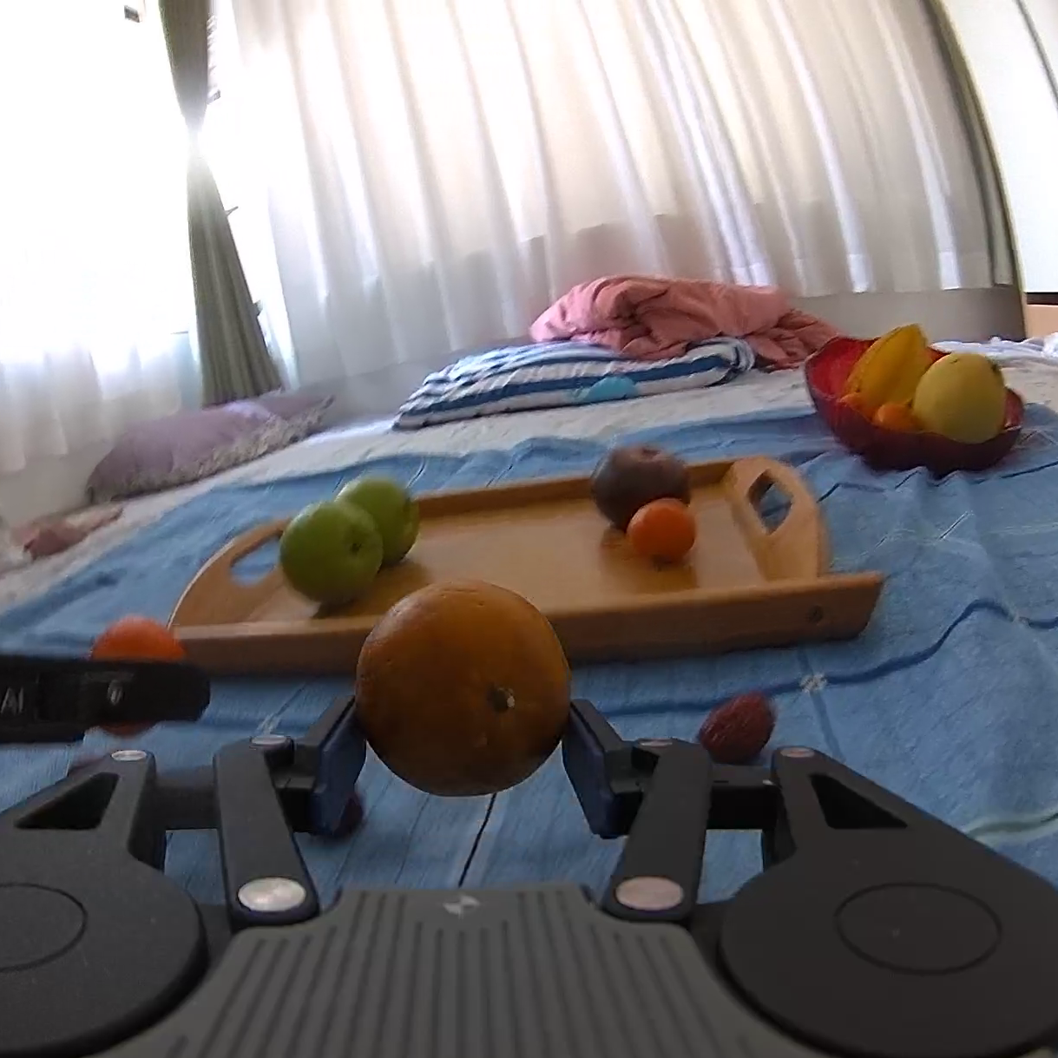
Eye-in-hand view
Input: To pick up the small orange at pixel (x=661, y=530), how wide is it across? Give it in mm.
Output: Measured across, the small orange at pixel (x=661, y=530) comes to 34 millimeters.
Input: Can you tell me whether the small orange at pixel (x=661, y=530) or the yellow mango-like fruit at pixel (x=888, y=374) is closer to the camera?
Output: Of the small orange at pixel (x=661, y=530) and the yellow mango-like fruit at pixel (x=888, y=374), the lower depth value goes to the small orange.
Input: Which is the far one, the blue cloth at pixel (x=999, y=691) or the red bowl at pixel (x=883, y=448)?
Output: For the blue cloth at pixel (x=999, y=691) versus the red bowl at pixel (x=883, y=448), the deeper object is the red bowl.
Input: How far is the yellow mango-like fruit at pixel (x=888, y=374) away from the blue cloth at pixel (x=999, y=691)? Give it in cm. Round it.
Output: Straight-line distance, the yellow mango-like fruit at pixel (x=888, y=374) to the blue cloth at pixel (x=999, y=691): 41 centimeters.
